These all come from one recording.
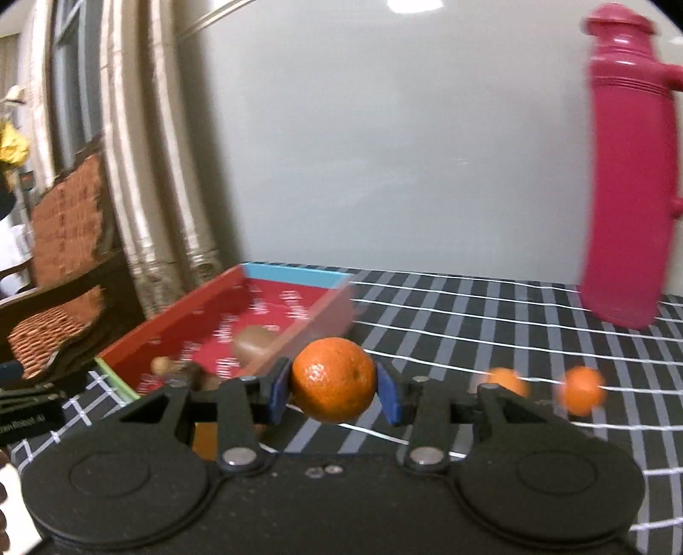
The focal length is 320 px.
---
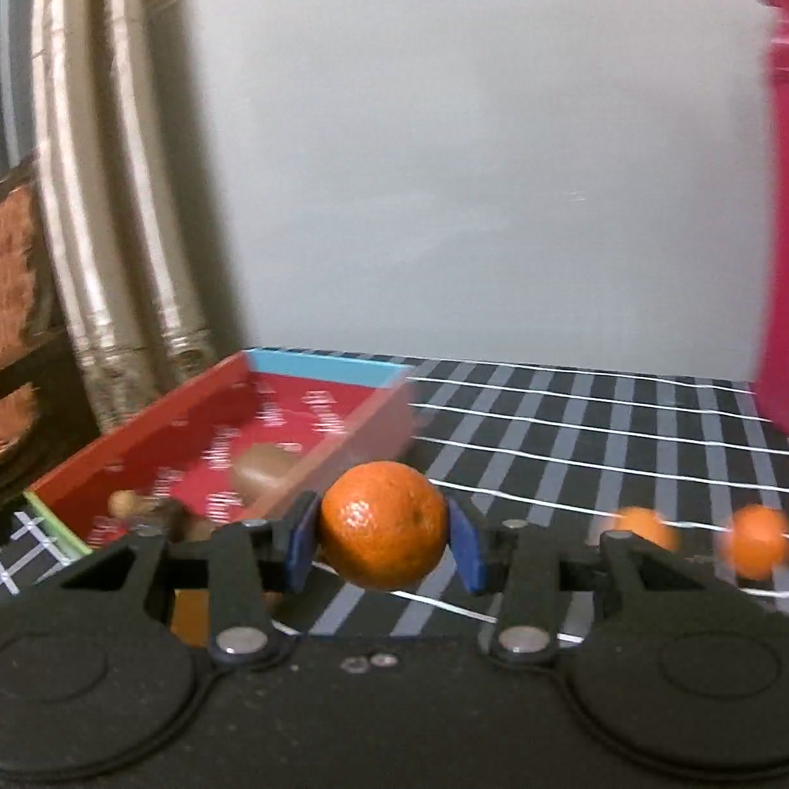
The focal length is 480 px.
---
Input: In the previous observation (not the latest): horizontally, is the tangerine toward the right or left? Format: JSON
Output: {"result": "right"}
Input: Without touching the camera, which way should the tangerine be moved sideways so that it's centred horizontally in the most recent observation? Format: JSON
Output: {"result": "left"}
